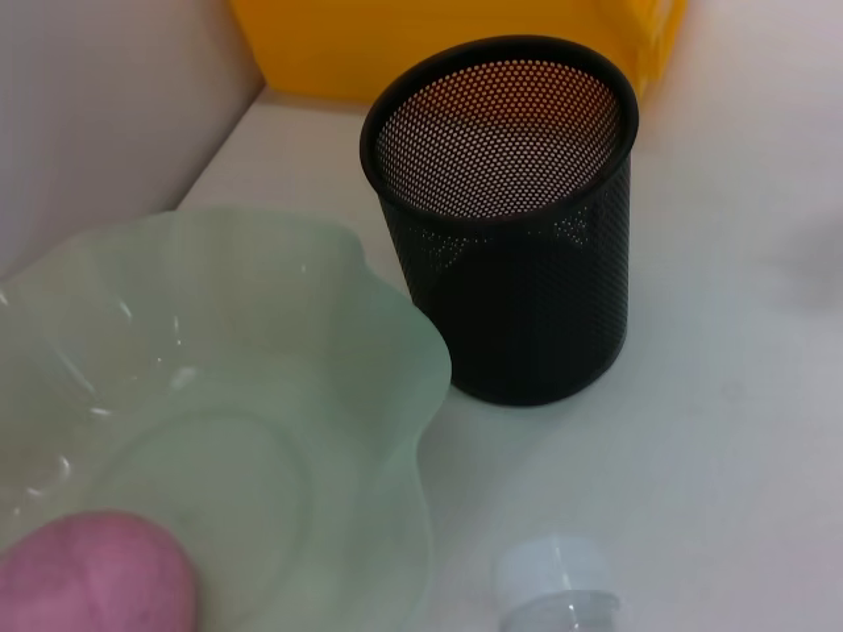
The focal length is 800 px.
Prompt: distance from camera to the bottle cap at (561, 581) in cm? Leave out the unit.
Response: 25.8

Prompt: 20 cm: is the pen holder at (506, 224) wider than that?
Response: no

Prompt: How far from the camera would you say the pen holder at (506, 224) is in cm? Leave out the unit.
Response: 21.9

